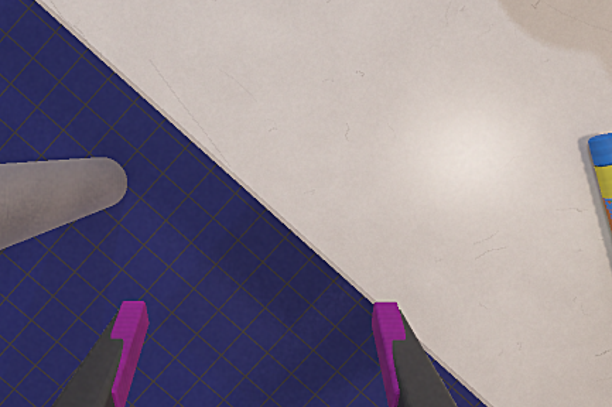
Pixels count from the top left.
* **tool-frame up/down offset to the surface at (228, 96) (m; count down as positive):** -0.026
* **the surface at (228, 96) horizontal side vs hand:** left
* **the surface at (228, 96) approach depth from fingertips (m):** 0.097
